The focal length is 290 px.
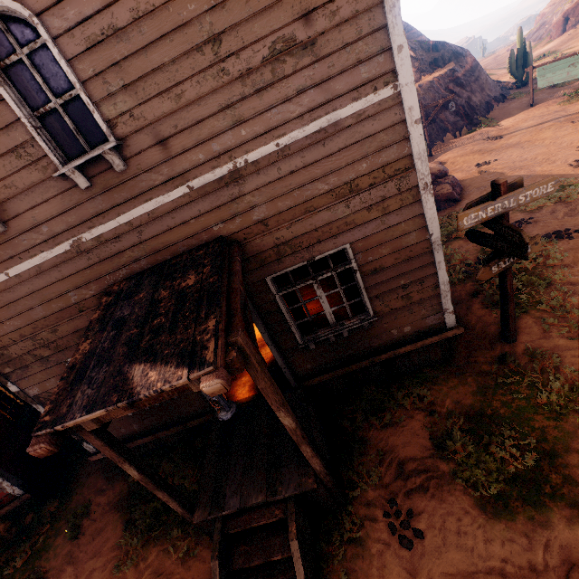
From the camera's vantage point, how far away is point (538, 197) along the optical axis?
14.3 feet

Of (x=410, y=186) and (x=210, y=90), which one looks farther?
(x=410, y=186)

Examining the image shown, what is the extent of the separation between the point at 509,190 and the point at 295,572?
20.3ft

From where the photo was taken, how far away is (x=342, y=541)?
13.9ft

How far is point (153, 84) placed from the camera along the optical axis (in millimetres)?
3389

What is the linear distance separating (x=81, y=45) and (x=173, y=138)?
4.01 feet

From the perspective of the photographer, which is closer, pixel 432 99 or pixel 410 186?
pixel 410 186

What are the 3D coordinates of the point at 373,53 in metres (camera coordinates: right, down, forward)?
(0.97, -2.73, 3.36)

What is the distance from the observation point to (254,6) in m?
3.11

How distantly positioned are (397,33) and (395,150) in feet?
4.00

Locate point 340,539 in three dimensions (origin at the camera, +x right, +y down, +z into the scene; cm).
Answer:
(75, 368, 426)

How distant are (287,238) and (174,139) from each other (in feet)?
6.39

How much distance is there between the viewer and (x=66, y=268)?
4395 millimetres

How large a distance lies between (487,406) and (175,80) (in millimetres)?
6597

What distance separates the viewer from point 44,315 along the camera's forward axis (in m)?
4.75

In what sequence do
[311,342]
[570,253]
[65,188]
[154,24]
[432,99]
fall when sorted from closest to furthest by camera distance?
[154,24]
[65,188]
[311,342]
[570,253]
[432,99]

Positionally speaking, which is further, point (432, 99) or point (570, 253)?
point (432, 99)

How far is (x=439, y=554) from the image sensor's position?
12.2 feet

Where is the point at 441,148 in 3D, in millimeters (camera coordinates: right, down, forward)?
(9389, -8717, 17938)

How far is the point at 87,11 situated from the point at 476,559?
303 inches

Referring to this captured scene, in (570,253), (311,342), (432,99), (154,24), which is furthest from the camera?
(432,99)

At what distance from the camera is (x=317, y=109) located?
3604 millimetres

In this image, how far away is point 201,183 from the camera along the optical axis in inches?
154
